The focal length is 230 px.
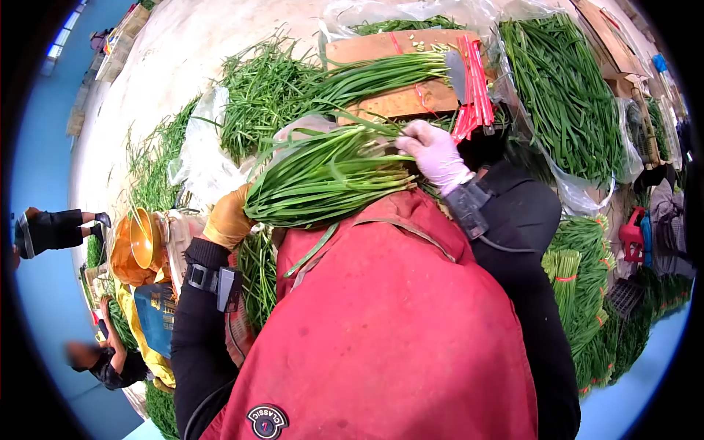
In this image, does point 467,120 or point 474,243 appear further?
point 467,120

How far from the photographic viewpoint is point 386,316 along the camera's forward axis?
180mm

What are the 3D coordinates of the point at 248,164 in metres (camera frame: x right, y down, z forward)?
(-0.400, -0.176, 0.753)

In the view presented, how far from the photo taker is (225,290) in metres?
0.273

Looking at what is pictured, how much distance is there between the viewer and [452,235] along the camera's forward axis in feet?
1.160

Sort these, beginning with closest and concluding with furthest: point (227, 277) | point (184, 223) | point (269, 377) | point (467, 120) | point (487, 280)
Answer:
point (269, 377), point (487, 280), point (227, 277), point (467, 120), point (184, 223)

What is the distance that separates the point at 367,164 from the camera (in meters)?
0.344

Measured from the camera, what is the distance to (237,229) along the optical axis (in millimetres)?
320

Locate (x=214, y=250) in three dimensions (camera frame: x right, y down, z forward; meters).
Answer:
(-0.215, 0.057, 0.290)

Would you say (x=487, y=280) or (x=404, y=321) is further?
(x=487, y=280)

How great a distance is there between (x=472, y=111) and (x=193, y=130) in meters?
1.048

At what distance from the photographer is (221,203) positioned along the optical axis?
1.024 feet

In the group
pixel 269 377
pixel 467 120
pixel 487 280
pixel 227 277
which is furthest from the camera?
pixel 467 120

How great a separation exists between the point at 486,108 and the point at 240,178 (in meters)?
0.849

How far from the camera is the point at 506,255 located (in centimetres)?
28.4

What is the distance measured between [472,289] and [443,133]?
21.6 centimetres

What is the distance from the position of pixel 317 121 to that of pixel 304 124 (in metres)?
0.036

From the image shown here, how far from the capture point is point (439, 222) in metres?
0.363

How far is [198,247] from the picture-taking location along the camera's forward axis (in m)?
0.283

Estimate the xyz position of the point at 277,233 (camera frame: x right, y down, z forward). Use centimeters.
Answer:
(-14.8, 3.9, 40.5)

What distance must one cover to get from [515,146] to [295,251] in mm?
669

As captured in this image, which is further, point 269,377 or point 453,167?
point 453,167

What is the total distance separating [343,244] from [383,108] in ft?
1.392
